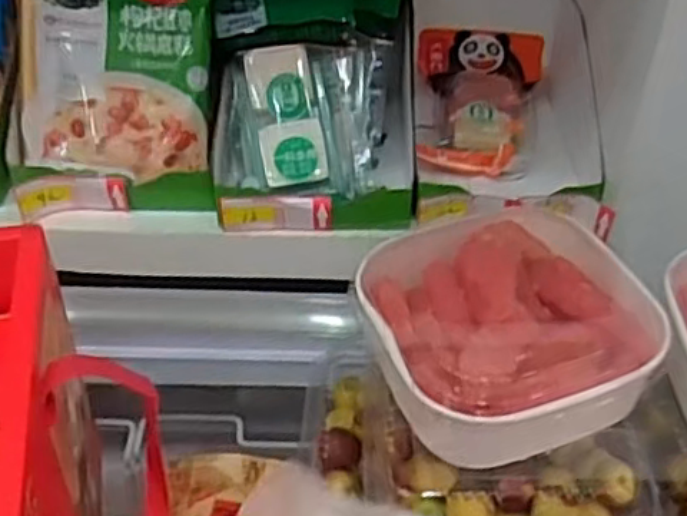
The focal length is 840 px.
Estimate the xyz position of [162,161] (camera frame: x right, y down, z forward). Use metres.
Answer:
(-0.157, -0.085, 0.761)

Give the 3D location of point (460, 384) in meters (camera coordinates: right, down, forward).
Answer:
(0.066, 0.071, 0.470)

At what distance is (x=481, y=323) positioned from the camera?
0.497m

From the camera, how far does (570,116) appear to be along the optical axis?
2.788ft

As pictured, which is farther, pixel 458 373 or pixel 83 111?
pixel 83 111

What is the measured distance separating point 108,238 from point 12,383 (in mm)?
312

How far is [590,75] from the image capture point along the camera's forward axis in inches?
31.35

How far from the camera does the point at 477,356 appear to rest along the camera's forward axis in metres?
0.479

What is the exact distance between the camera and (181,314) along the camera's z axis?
93.7 cm

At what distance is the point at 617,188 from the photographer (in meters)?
0.718

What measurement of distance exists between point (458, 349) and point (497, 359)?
0.024 m

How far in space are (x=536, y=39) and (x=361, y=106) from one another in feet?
0.815

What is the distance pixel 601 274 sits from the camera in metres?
0.506

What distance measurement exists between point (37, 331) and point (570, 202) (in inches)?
17.64

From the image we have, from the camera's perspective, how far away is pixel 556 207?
0.740 metres

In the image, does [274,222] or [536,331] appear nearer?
[536,331]

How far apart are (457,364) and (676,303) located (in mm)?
146

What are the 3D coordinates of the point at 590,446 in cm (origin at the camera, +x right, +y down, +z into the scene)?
(15.0, 11.5, 50.2)

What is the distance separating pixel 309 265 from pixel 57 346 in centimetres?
25.6

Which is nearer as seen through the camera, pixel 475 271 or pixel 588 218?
pixel 475 271

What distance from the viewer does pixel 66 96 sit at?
76.1 centimetres
